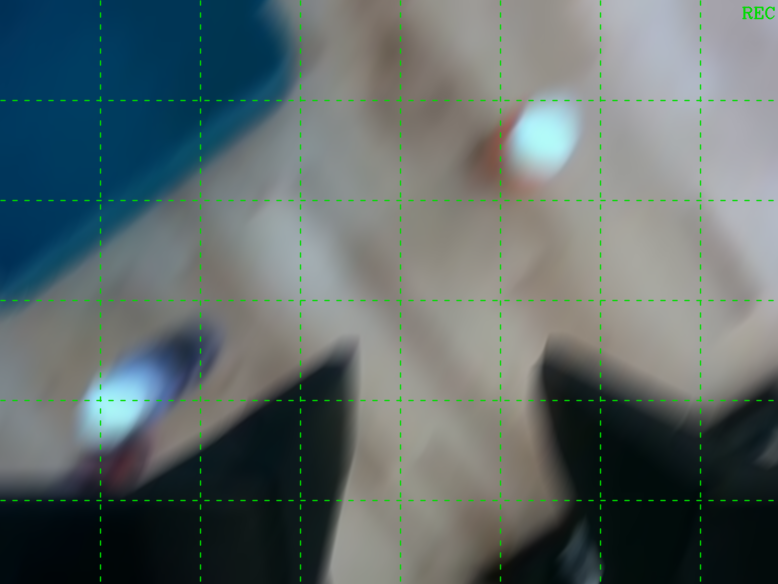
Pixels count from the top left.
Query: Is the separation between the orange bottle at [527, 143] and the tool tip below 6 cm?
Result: no
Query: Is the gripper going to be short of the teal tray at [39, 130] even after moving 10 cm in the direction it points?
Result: yes
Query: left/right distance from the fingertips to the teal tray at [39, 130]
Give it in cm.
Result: left by 23.1
